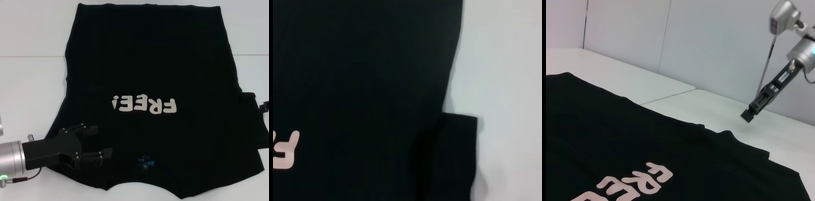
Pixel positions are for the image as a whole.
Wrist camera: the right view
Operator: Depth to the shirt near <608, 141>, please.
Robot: 17.3 in
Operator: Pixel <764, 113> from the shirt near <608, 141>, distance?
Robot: 19.5 in
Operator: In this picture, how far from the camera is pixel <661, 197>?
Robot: 13.2 in
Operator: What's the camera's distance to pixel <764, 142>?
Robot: 22.6 in
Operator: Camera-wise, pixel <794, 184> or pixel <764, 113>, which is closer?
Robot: pixel <794, 184>
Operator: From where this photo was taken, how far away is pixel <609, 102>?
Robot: 23.8 in
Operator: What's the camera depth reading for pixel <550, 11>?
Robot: 36.9 in
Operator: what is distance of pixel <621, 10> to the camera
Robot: 38.5 in
